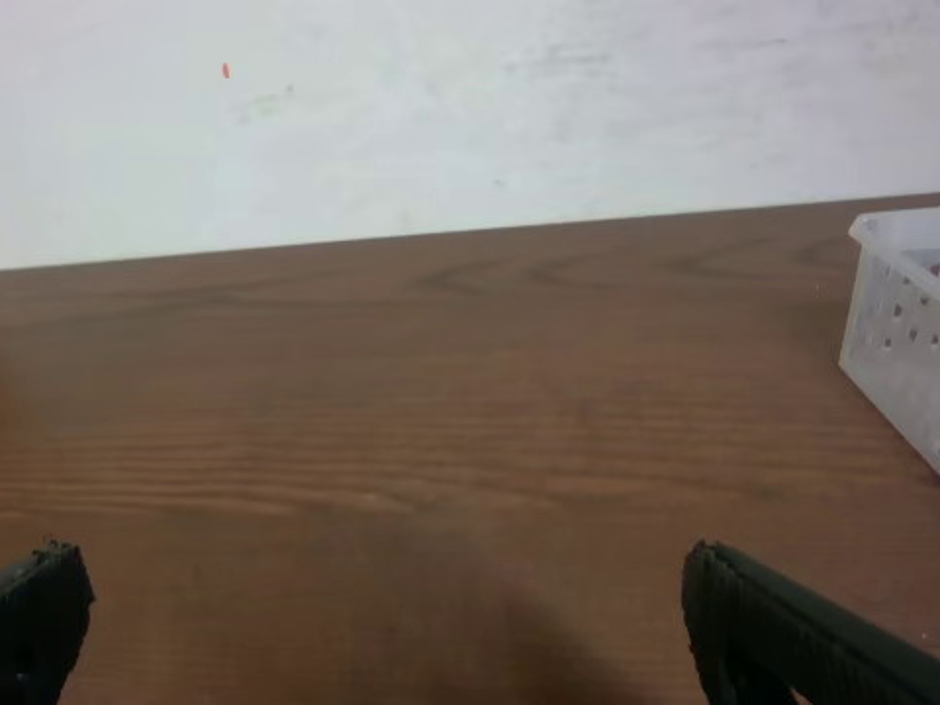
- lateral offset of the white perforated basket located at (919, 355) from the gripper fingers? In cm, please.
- right by 25.5 centimetres
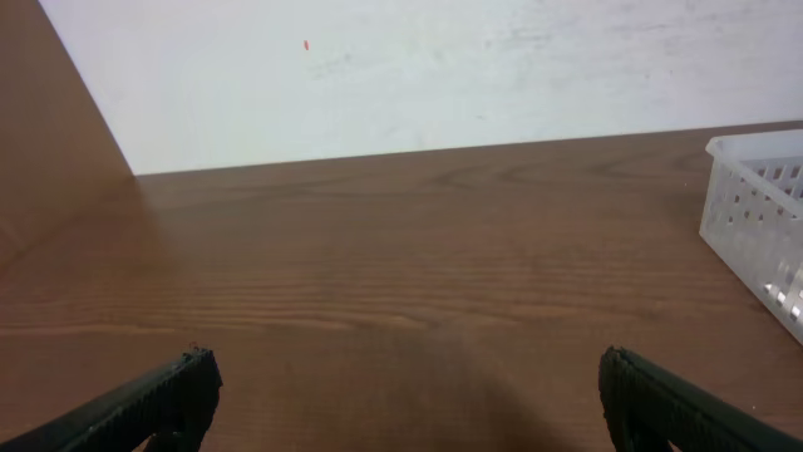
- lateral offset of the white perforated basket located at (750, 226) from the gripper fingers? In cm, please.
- right by 25.5 centimetres
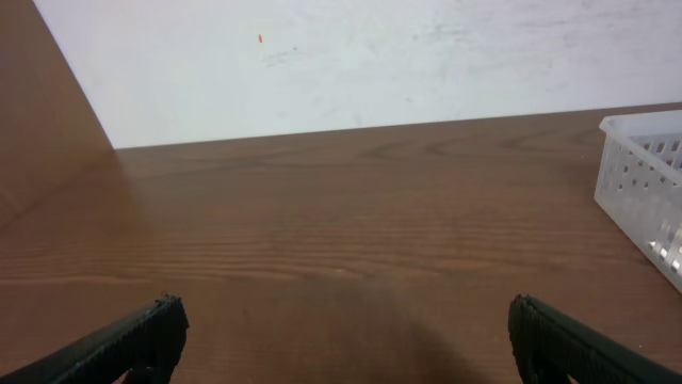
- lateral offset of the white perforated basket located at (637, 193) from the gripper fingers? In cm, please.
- right by 25.5 centimetres
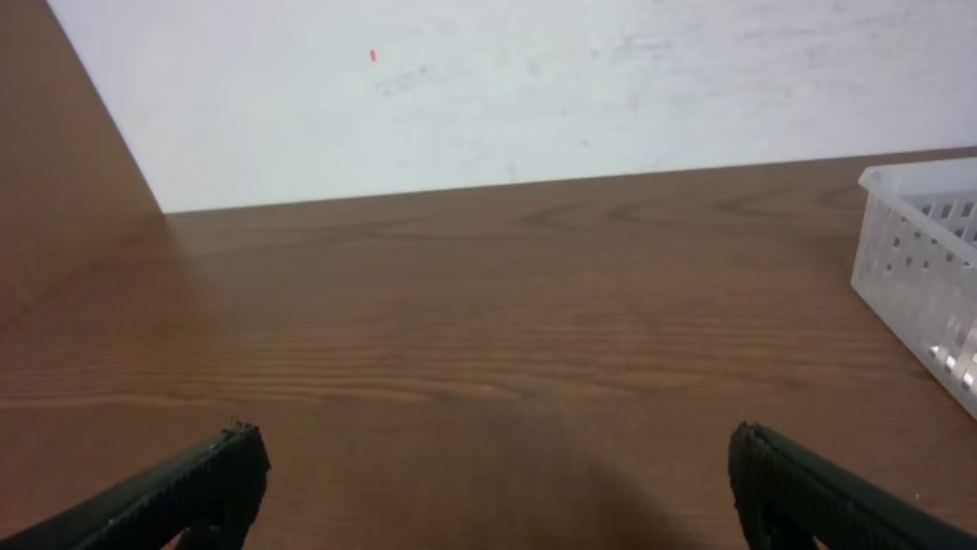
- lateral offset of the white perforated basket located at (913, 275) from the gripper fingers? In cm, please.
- right by 25.5 centimetres
